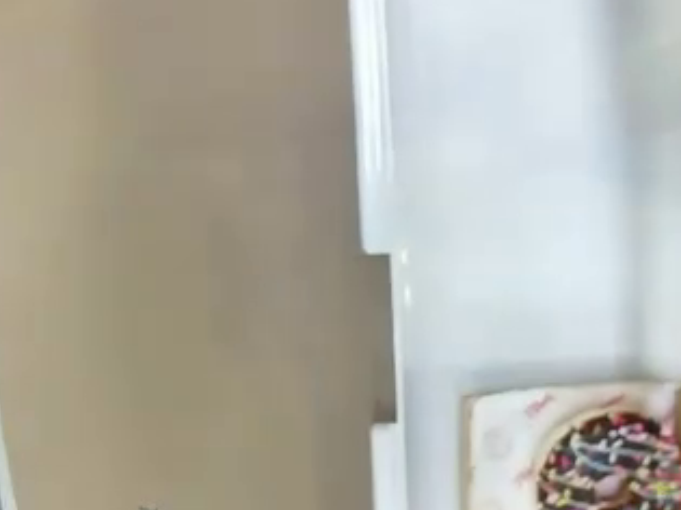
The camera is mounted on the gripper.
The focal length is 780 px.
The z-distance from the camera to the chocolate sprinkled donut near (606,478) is 16.1 in.
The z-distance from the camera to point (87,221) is 17.8 in.
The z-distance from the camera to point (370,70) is 16.1 in.
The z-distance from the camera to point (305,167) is 17.5 in.
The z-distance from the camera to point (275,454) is 18.1 in.
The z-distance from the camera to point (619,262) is 17.0 in.
